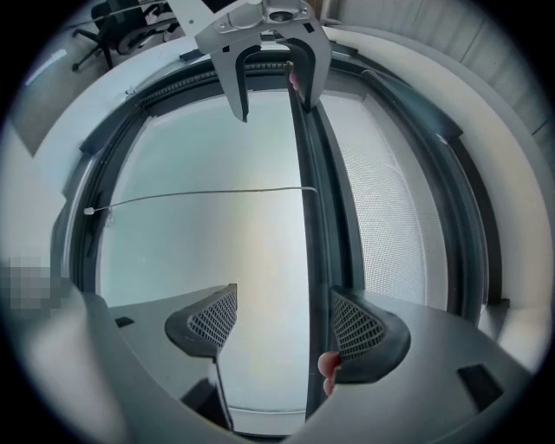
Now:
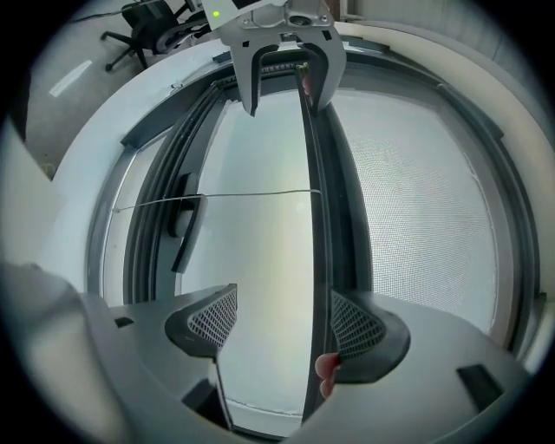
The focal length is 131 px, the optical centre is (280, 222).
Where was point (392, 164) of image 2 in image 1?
[228, 168]
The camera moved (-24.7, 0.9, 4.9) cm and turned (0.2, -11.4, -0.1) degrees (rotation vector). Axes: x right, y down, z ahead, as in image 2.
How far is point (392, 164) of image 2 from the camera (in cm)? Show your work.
Same point in image 1: (228, 168)
Lens distortion: too large to triangulate
Estimated depth ≈ 18.0 cm
